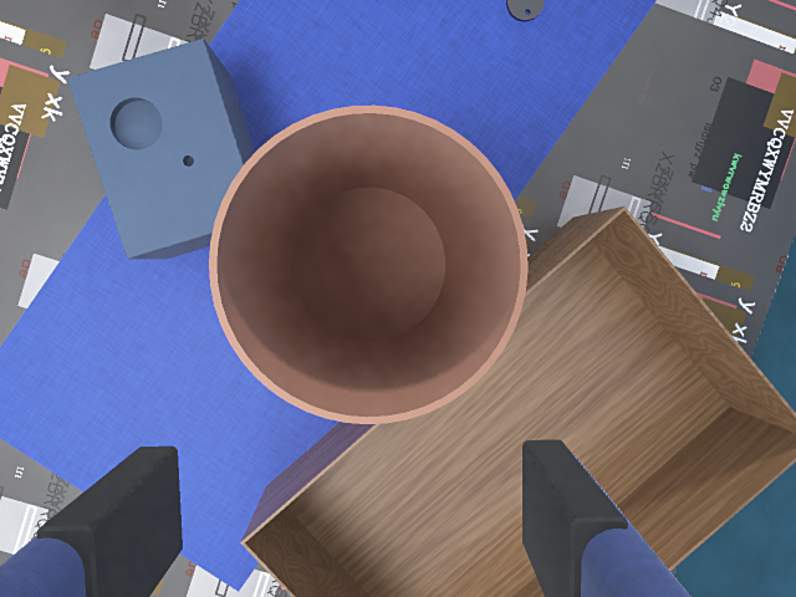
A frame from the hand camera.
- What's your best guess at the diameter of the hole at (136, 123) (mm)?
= 30
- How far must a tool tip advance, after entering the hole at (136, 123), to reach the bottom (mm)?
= 7
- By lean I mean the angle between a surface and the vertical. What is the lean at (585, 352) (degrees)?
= 90
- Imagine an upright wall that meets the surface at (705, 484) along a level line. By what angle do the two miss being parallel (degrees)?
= 0
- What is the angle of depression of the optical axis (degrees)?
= 86
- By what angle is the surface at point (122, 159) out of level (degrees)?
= 0
